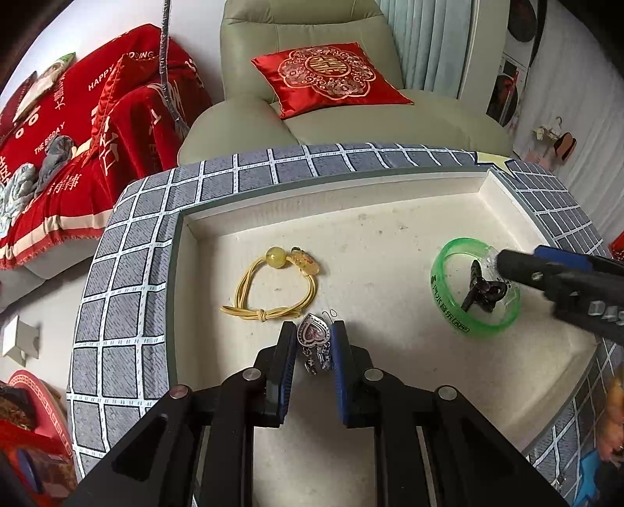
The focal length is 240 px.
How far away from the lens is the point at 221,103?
1.737ft

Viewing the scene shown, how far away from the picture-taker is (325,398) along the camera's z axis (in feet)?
0.364

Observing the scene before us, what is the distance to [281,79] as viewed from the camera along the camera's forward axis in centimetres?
56.8

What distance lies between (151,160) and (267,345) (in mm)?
657

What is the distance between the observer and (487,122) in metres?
0.532

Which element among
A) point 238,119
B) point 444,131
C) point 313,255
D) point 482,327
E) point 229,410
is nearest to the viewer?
point 229,410

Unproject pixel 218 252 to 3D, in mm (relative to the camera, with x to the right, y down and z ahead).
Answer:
(-69, -11, 163)

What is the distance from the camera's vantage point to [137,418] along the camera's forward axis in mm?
97

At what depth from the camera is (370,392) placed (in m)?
0.068

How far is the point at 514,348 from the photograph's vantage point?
4.66 inches

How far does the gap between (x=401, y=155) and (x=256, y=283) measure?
0.223 m

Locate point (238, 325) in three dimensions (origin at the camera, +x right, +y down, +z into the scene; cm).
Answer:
(-4.5, 3.4, 13.4)

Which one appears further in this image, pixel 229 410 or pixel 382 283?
pixel 382 283

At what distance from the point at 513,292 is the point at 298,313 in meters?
0.152

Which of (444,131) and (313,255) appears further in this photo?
(444,131)

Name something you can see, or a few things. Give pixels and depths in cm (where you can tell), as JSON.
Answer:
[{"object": "dark clip", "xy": [482, 291], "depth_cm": 12.7}, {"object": "cream tray", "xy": [390, 234], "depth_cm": 17.2}, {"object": "yellow cord bracelet", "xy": [273, 287]}, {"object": "heart-shaped silver earring", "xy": [313, 334], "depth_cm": 12.5}]

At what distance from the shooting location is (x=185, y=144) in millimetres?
408

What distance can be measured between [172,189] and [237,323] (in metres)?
0.175
